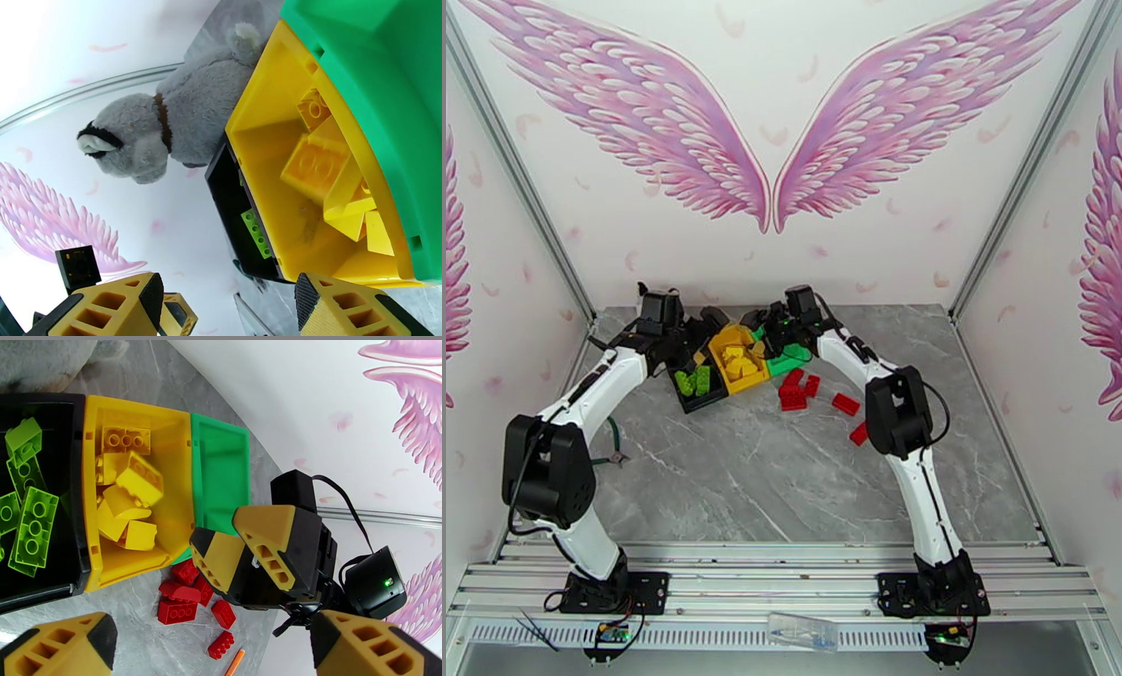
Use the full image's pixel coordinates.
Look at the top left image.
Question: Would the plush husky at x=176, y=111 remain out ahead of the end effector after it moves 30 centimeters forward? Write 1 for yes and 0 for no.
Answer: 0

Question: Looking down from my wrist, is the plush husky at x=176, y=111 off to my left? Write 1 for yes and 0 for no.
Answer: 1

